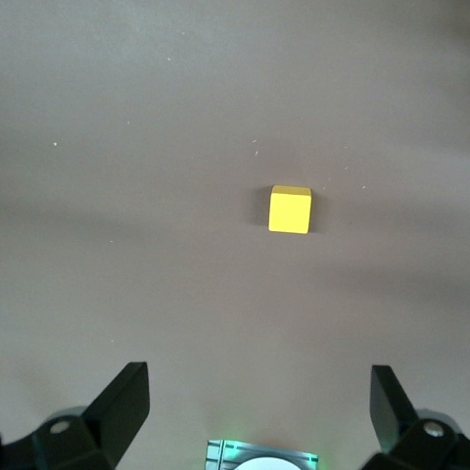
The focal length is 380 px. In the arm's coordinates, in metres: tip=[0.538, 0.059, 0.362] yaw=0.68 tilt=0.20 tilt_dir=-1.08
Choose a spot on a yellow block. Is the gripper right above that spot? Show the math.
Yellow block: pixel (291, 201)
Spot straight below the gripper: (286, 206)
Offset right in the image ≈ 0.006 m
Offset up in the image ≈ 0.007 m
Image right, in the arm's axes = (cos(yaw), sin(yaw)) = (cos(0.68), sin(0.68)) = (0.778, 0.629)
Image up, in the arm's axes = (-sin(yaw), cos(yaw)) = (-0.629, 0.778)
Move = offset right · image right + offset up · image up = 0.006 · (0.778, 0.629) + 0.007 · (-0.629, 0.778) = (0.000, 0.009) m
Target = tip + move = (0.538, 0.059) + (0.000, 0.009) = (0.538, 0.068) m
Distance to move = √(0.000² + 0.009²) = 0.009 m
Lined up (within 0.02 m)? 0.009 < 0.02, so yes
